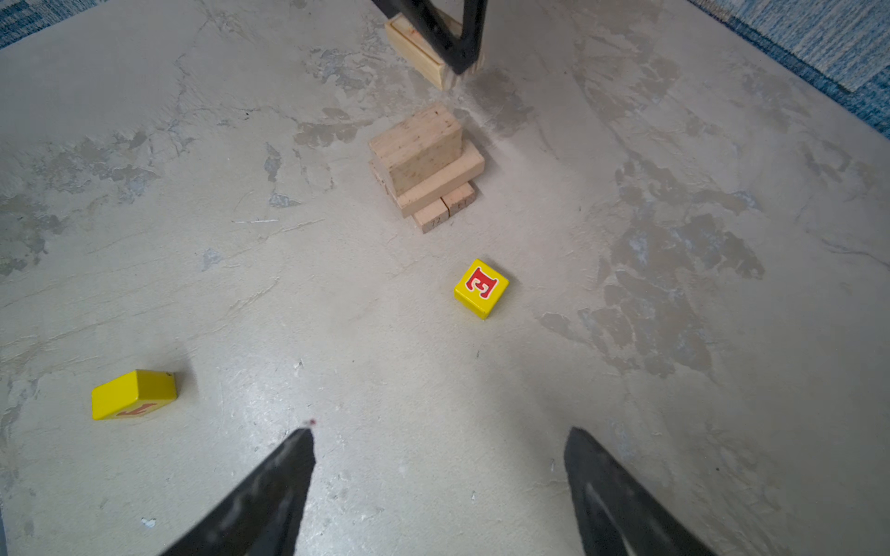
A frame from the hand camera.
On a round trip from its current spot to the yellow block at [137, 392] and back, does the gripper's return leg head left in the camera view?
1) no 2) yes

1)

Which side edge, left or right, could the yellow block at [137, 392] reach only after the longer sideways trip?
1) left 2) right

2)

